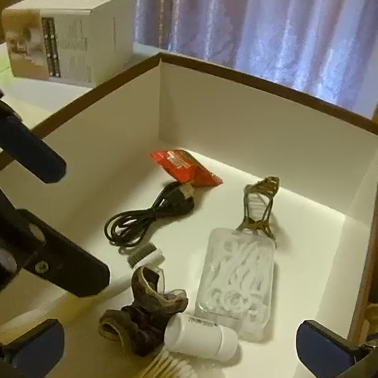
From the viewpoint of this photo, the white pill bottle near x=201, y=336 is 24 centimetres away.
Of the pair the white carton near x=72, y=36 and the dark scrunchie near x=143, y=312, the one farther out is the white carton.
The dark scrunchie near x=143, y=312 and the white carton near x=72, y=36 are 43 centimetres apart.
